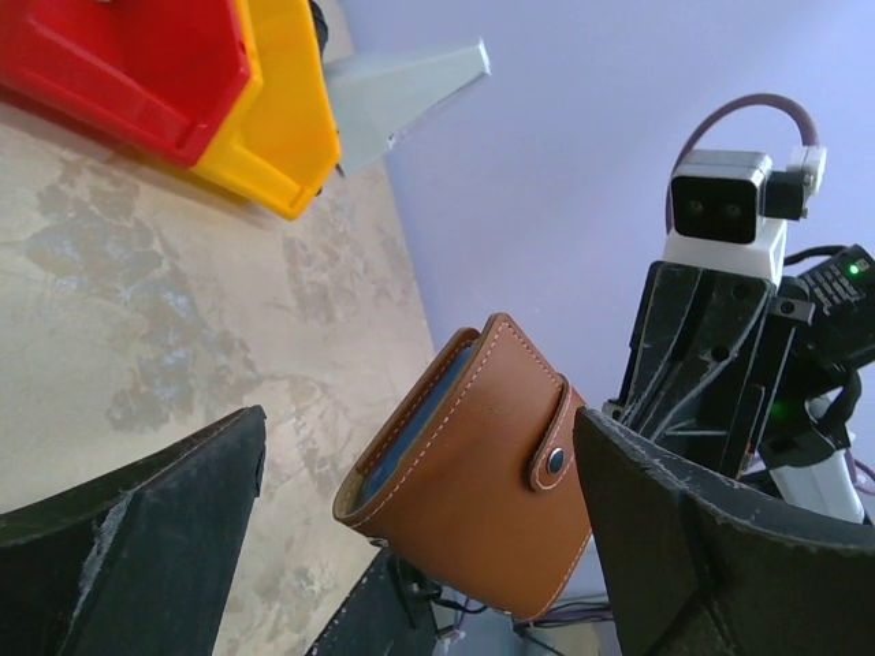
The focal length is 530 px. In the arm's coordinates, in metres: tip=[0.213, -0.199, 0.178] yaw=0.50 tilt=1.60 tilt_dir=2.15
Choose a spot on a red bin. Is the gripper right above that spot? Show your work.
Red bin: pixel (151, 71)
Where the gripper would land: left of the picture
Offset right in the picture ~ -0.076 m (measured in the arm's xy plane; from this camera angle, the point appears right of the landing spot)
Offset up in the picture ~ 0.242 m
Picture right, in the arm's axes = (cos(yaw), sin(yaw)) = (cos(0.50), sin(0.50)) = (0.878, 0.479)
Picture up, in the arm's axes = (-sin(yaw), cos(yaw)) = (-0.479, 0.878)
Move = offset right * picture right + offset up * picture up = -0.076 * (0.878, 0.479) + 0.242 * (-0.479, 0.878) = (-0.183, 0.176) m
New position = tip + move = (0.213, -0.199) + (-0.183, 0.176) = (0.030, -0.023) m
Distance to move = sqrt((-0.183)**2 + 0.176**2) = 0.254 m
Lined up (within 0.02 m)? 0.254 >= 0.02, so no
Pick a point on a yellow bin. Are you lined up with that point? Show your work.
Yellow bin: pixel (271, 170)
Where the gripper would land: left of the picture
Offset right in the picture ~ 0.009 m
Offset up in the picture ~ 0.258 m
Picture right, in the arm's axes = (cos(yaw), sin(yaw)) = (cos(0.50), sin(0.50)) = (0.878, 0.479)
Picture up, in the arm's axes = (-sin(yaw), cos(yaw)) = (-0.479, 0.878)
Move = offset right * picture right + offset up * picture up = 0.009 * (0.878, 0.479) + 0.258 * (-0.479, 0.878) = (-0.116, 0.231) m
New position = tip + move = (0.213, -0.199) + (-0.116, 0.231) = (0.097, 0.032) m
Distance to move = sqrt((-0.116)**2 + 0.231**2) = 0.258 m
Lined up (within 0.02 m)? 0.258 >= 0.02, so no
